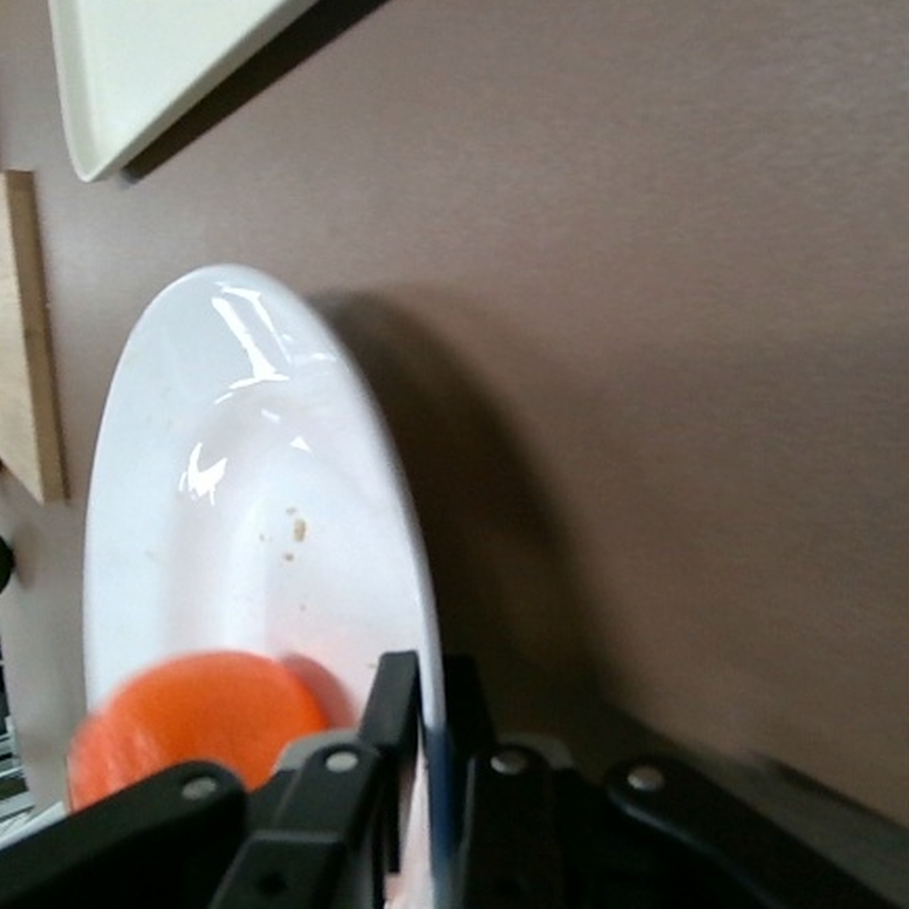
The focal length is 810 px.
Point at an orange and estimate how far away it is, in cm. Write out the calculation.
Position in the image: (184, 719)
Endpoints: (77, 737), (330, 708)
Size in pixels = √((330 - 77)² + (737 - 708)²) = 255 px
Real size ≈ 6.5 cm
Distance = focal length × real size / size in pixels = 810 × 6.5 / 255 = 20.6 cm
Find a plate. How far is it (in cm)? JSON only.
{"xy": [235, 513], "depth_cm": 24.9}
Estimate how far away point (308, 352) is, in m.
0.199
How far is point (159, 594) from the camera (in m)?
0.272
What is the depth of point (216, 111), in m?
0.267
